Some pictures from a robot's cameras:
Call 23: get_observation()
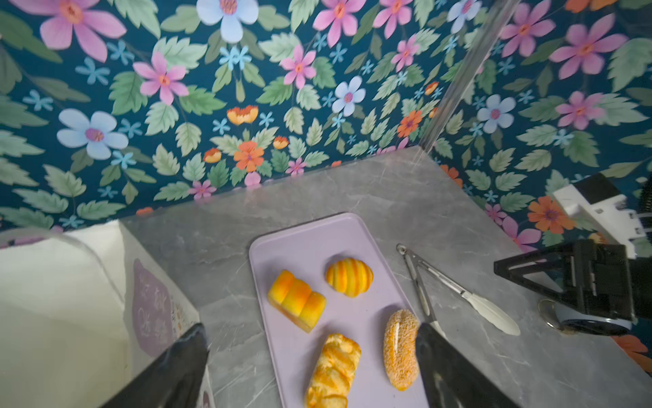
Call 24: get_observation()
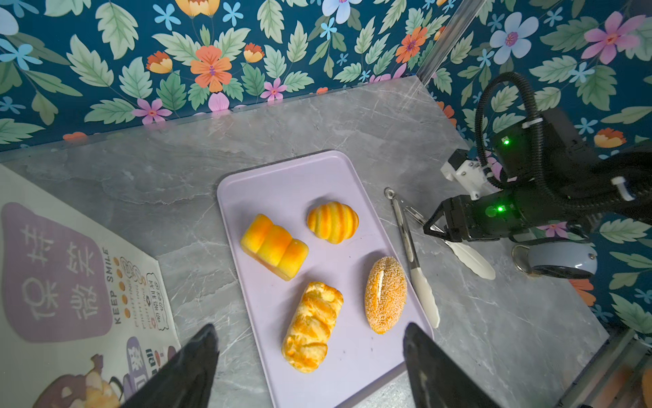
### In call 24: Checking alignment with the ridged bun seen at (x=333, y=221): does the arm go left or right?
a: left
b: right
b

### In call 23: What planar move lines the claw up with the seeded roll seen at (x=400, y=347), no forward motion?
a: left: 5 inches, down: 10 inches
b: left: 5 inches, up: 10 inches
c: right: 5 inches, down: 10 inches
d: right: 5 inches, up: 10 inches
c

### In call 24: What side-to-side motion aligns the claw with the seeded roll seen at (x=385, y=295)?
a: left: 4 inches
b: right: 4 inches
b

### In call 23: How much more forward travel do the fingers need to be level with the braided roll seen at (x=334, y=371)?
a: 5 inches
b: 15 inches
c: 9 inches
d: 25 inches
a

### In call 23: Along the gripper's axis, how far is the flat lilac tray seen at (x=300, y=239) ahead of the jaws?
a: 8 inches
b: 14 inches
b

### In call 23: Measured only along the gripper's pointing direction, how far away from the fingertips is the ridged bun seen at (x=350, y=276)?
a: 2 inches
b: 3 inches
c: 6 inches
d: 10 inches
d

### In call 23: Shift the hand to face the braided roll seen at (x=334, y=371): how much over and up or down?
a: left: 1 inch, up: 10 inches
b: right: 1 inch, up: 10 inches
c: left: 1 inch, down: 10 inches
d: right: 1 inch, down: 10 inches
d

